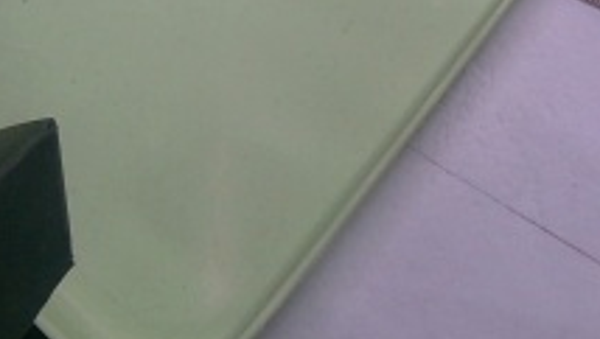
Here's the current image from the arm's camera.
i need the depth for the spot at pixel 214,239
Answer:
Approximately 7.5 inches.
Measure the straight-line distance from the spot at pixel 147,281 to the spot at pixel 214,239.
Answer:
Just about 0.9 inches.
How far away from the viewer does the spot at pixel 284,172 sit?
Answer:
I'd say 7.8 inches.
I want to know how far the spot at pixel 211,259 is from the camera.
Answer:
Roughly 7.4 inches.
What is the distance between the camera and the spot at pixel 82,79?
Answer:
It's roughly 8.7 inches from the lens.
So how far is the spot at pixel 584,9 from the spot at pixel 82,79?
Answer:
~7.3 inches
